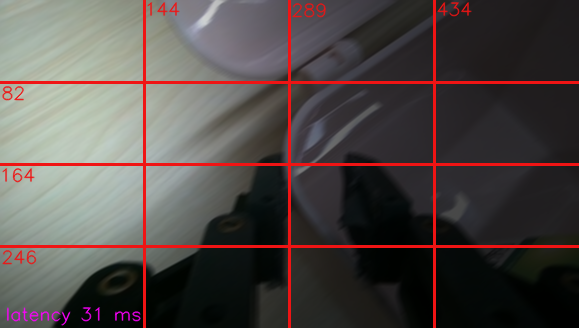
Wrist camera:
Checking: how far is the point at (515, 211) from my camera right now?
The point at (515, 211) appears at a camera distance of 8.6 inches.
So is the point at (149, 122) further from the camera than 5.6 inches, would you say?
Yes.
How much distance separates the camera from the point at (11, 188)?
Seen from the camera, the point at (11, 188) lies at a depth of 7.8 inches.
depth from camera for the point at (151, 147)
The depth of the point at (151, 147) is 8.4 inches.
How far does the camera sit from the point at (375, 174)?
The camera depth at the point at (375, 174) is 3.6 inches.
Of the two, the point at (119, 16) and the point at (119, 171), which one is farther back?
Of the point at (119, 16) and the point at (119, 171), the one sitting further away is the point at (119, 16).
